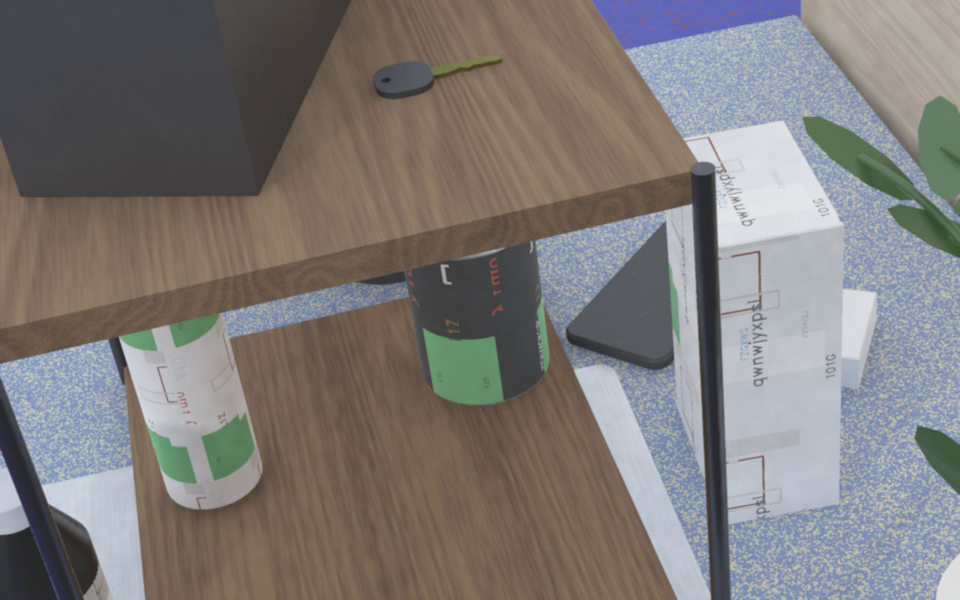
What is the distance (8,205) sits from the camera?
0.615 m

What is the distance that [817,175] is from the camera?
3.636 feet

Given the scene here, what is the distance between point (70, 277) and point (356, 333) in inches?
17.32

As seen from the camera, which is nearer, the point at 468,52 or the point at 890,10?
the point at 468,52

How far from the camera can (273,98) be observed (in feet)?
2.013

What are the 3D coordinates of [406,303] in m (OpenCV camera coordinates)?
(-0.046, 0.002, 1.025)

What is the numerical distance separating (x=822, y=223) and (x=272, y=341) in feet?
1.251

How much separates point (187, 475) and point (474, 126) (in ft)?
1.101

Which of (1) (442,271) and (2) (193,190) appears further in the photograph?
(1) (442,271)

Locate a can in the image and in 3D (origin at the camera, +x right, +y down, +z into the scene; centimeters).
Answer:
[195, 412], at (-14.6, 5.7, 85.0)

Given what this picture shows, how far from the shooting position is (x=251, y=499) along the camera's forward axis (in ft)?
2.949

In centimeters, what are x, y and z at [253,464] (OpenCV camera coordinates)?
(-12.2, 8.9, 89.5)

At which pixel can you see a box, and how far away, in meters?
[766,322], 0.785 meters

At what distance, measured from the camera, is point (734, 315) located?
78.0cm

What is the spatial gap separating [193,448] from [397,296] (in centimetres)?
22.8

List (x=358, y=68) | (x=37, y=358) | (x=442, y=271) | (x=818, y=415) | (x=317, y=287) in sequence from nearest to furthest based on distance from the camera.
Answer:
(x=317, y=287) → (x=358, y=68) → (x=818, y=415) → (x=442, y=271) → (x=37, y=358)

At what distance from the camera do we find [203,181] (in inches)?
23.56

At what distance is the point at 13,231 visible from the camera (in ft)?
1.968

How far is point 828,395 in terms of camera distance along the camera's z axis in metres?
0.818
